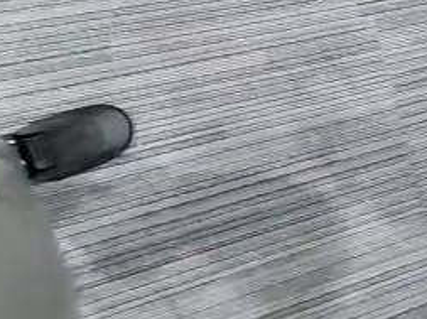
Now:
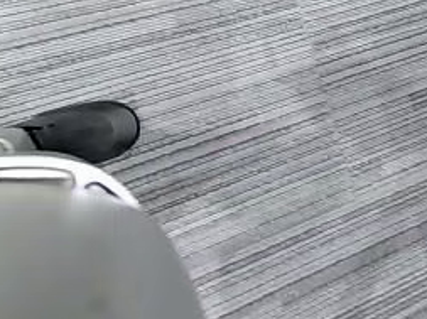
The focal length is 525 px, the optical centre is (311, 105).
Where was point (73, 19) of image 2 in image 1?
[175, 52]
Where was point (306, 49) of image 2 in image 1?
[386, 91]
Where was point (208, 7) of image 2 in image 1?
[297, 47]
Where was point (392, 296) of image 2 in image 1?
out of view
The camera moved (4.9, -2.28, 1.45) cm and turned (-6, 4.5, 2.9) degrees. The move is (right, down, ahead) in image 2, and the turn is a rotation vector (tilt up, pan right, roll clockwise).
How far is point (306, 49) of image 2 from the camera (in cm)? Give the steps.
Match in image 1: (386, 91)
Lens distortion: small
With the camera's turn undone = (386, 91) rotated by (6, -4.5, -2.9) degrees = (343, 33)
Parallax in x = 343 - 306 = 37 px
Pixels from centre = 343 - 311 = 32 px
Depth = (focal length * move right - pixels from centre * move ahead) / parallax = (525 * 4.9 - 32 * 1.45) / 37 = (2572.5 - 46.4) / 37 = 2526.1 / 37 = 68.3 cm
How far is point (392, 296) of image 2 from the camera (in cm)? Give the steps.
Match in image 1: out of view, so can't triangulate
Depth by eye ~ 71.9 cm
